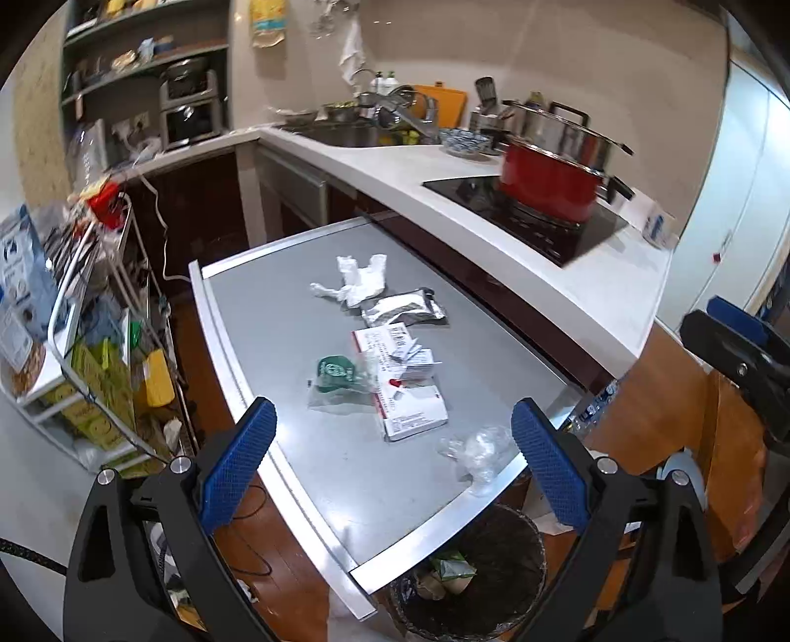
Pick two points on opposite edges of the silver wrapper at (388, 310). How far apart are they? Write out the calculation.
Real size ≈ 10.9 cm
Opposite edges: (362, 315), (437, 303)
Size in the image = √((437 − 362)² + (315 − 303)²) = 76 px
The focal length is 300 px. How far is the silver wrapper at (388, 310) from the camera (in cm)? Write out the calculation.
Depth = focal length × real size ÷ size in the image = 300 × 10.9 ÷ 76 = 43.0 cm
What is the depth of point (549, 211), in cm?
43.9
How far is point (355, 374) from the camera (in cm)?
32.7
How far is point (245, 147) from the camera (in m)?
1.058
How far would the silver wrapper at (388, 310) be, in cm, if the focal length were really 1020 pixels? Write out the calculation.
Depth = focal length × real size ÷ size in the image = 1020 × 10.9 ÷ 76 = 146.3 cm
